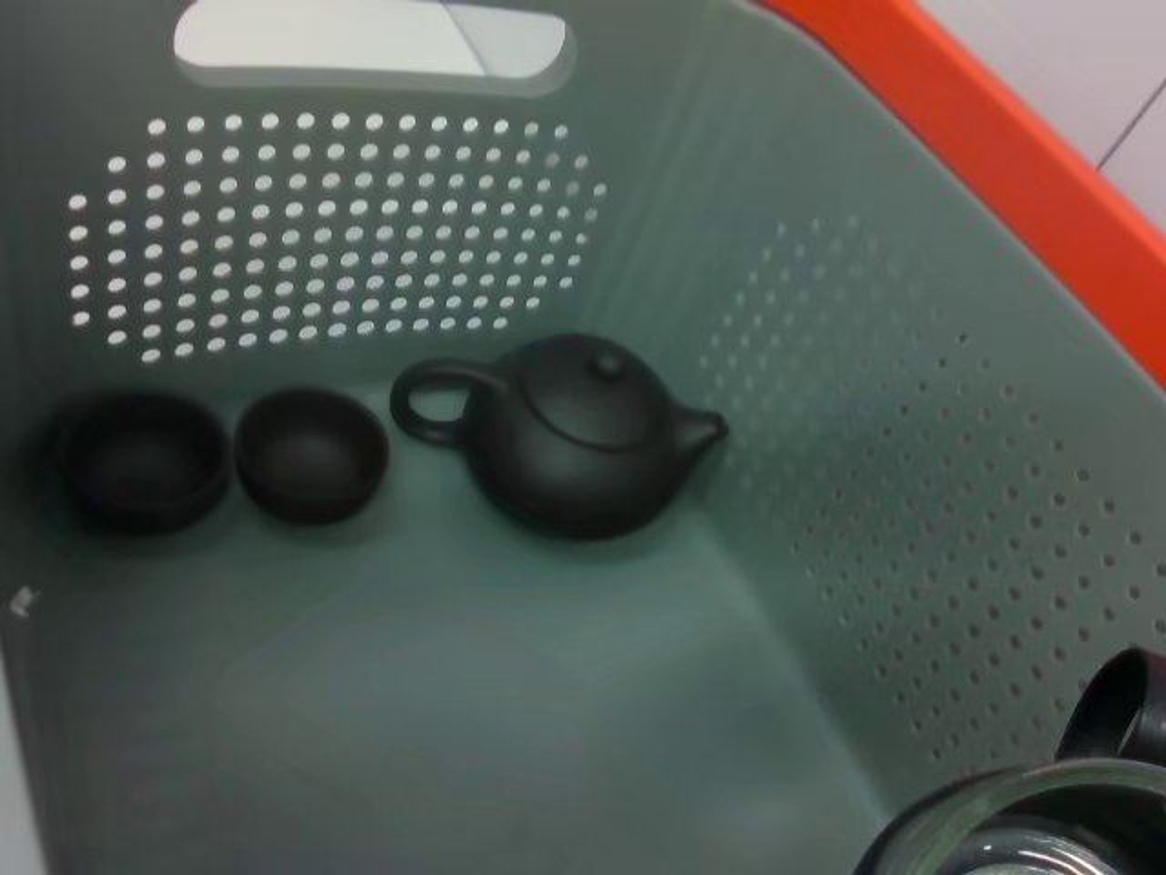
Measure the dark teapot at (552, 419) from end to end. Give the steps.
Actual size: about 8.5 cm
Endpoints: (471, 362), (668, 502)
Size in the image = sqrt((668 - 471)^2 + (502 - 362)^2) = 242 px
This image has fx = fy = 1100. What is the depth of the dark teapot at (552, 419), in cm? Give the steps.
Depth = focal length * actual size / size in the image = 1100 * 8.5 / 242 = 38.6 cm
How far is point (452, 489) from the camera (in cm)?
38.8
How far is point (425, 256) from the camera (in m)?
0.372
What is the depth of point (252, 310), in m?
0.360
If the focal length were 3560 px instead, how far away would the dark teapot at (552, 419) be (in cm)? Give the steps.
Depth = focal length * actual size / size in the image = 3560 * 8.5 / 242 = 125.0 cm
